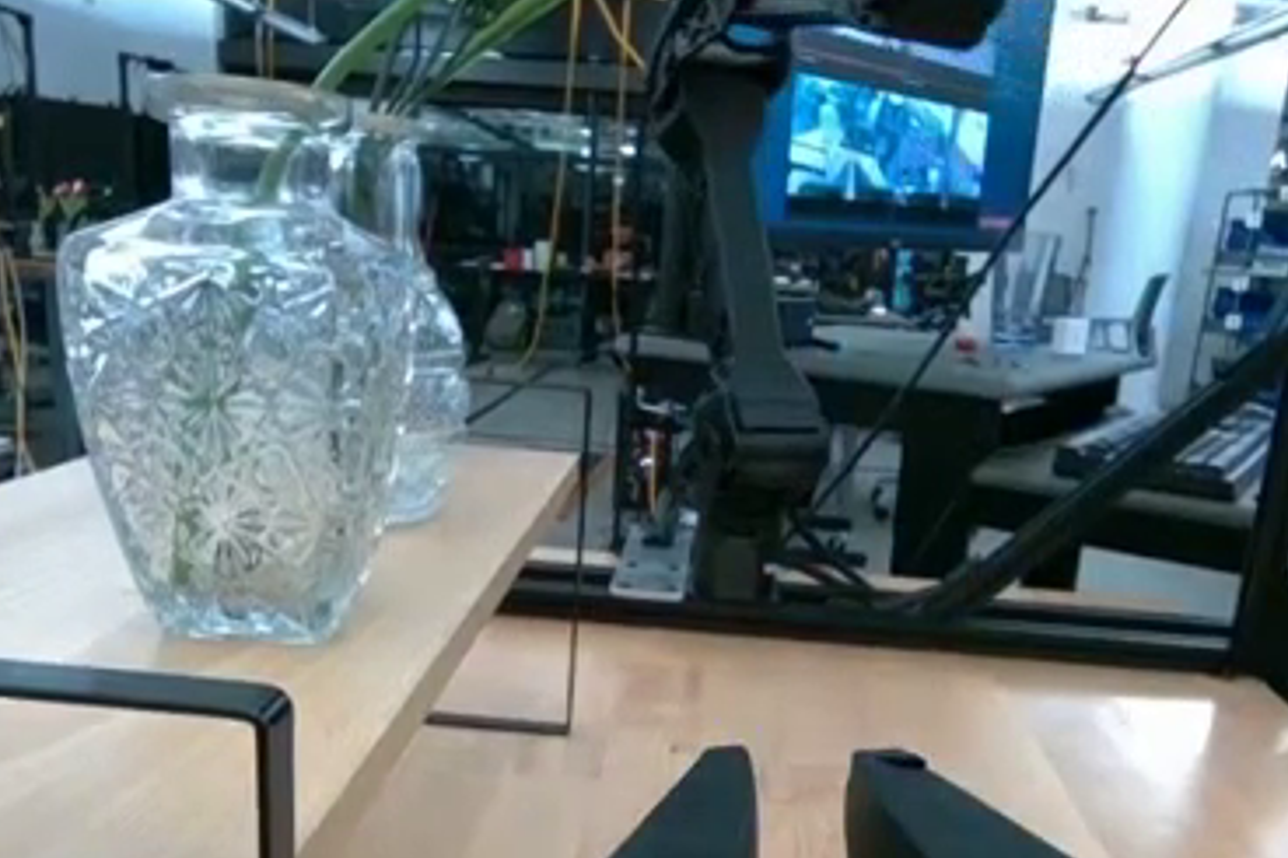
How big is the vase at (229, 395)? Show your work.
Real size ≈ 12.9 cm
Edges: (221, 636), (241, 79)
Apparent size = √((241 - 221)² + (636 - 79)²) = 557 px
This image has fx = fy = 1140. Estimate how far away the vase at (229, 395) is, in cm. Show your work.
Depth = focal length · real size / apparent size = 1140 · 12.9 / 557 = 26.4 cm
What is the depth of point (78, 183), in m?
4.31
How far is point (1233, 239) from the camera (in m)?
4.07
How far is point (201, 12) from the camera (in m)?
4.33
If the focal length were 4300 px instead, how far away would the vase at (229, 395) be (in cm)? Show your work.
Depth = focal length · real size / apparent size = 4300 · 12.9 / 557 = 99.6 cm
